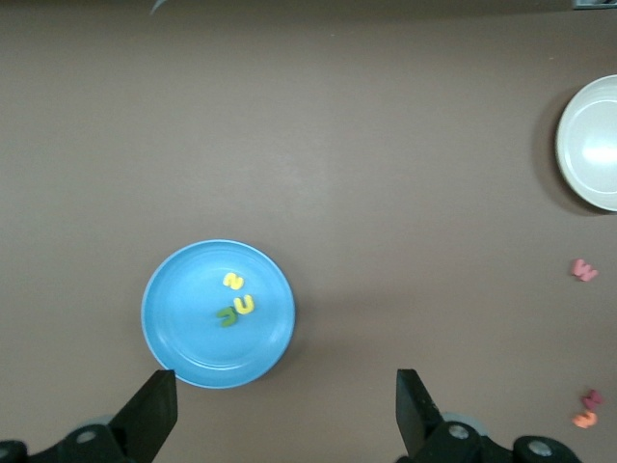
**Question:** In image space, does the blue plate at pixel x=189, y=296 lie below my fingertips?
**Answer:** Nope

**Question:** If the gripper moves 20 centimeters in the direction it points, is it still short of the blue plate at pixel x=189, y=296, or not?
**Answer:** Yep

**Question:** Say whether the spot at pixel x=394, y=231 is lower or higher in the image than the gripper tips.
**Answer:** Higher

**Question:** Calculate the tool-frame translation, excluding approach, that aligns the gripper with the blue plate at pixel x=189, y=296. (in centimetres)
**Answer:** 15.6 centimeters to the left, 5.0 centimeters down

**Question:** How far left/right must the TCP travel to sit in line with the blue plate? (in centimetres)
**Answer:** 15.6 centimeters to the left

